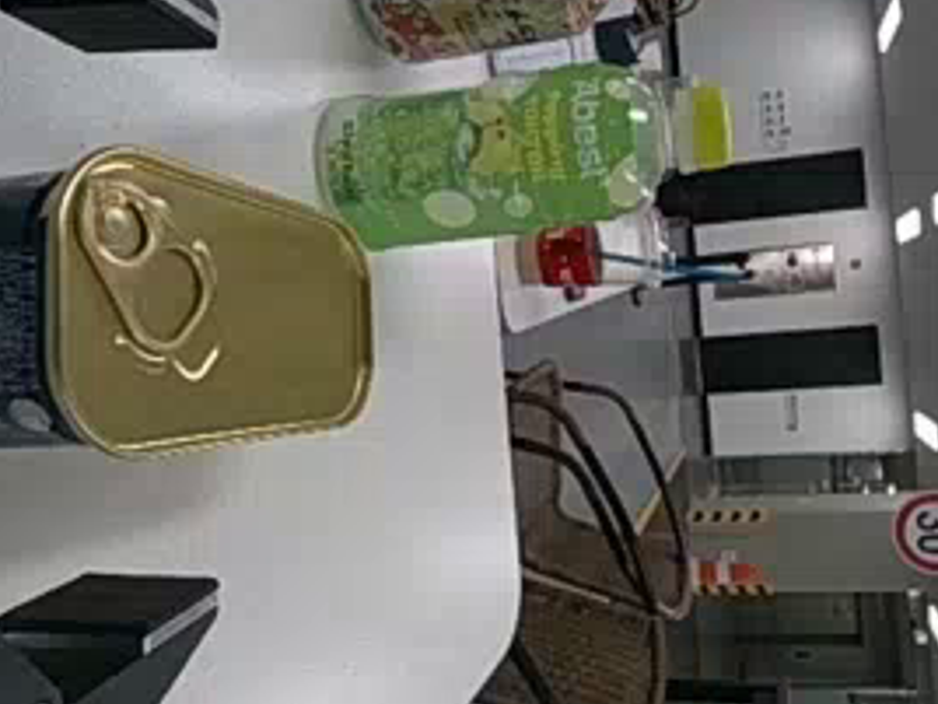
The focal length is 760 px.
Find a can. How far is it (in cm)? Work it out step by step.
Location: (155, 292)
Edges: (157, 155), (157, 453)
Span in pixels = 453 - 155 = 298 px
True span: about 5.6 cm
Distance = focal length * true span / span in pixels = 760 * 5.6 / 298 = 14.3 cm
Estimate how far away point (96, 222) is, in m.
0.130
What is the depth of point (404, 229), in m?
0.292
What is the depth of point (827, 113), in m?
8.233
